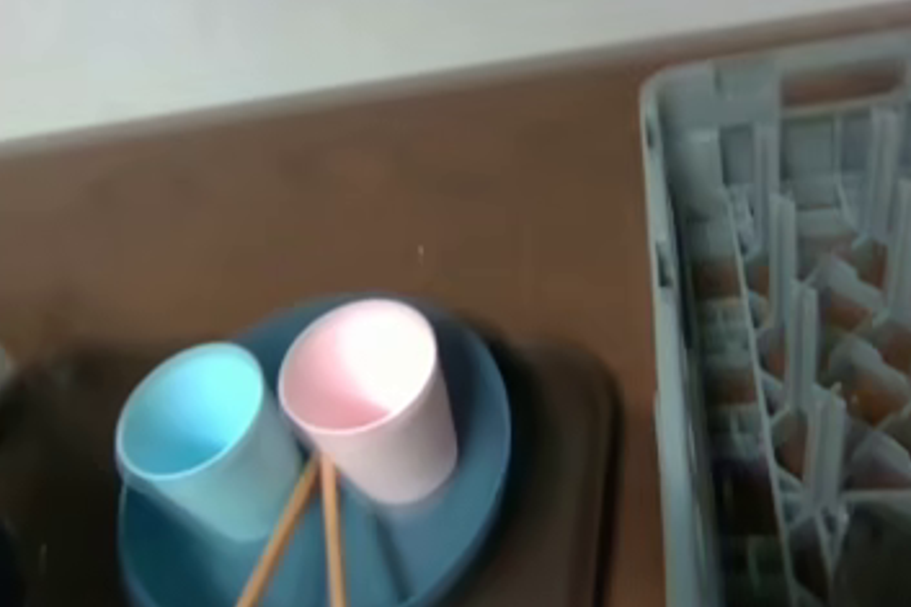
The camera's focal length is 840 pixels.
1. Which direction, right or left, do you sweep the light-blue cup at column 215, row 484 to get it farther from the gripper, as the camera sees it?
Left
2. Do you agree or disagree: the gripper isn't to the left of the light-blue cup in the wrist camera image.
Agree
